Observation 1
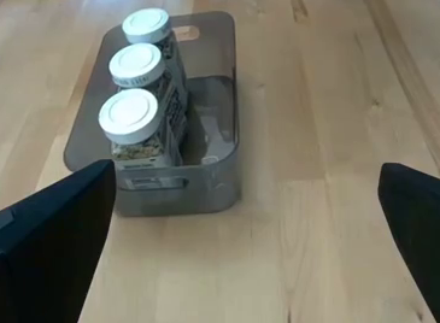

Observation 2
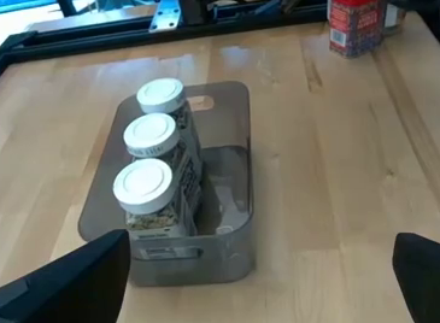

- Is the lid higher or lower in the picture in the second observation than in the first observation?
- lower
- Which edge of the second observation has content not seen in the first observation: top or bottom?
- top
